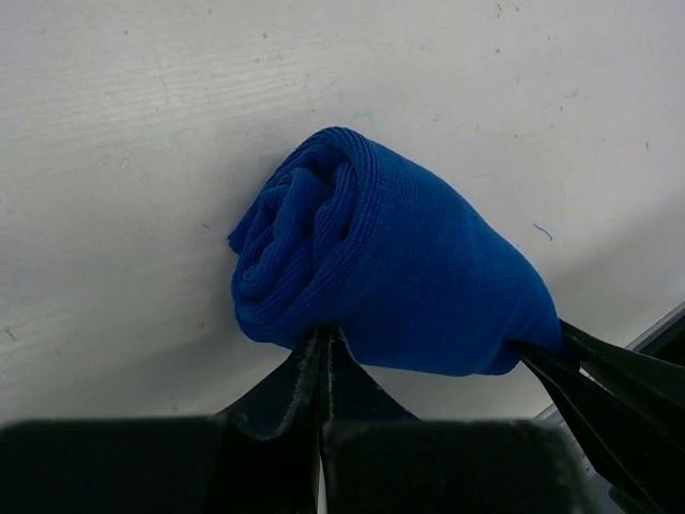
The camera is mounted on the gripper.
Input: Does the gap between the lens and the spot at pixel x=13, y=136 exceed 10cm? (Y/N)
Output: Y
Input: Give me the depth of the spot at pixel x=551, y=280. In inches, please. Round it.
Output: Estimated at 11in.
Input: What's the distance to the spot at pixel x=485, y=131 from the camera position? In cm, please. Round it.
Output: 23cm or so.
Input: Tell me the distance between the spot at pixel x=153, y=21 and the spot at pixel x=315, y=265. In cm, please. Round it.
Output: roughly 10cm
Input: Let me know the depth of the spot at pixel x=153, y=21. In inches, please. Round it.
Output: Roughly 6in.
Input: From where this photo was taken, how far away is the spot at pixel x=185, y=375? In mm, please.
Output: Approximately 168mm.
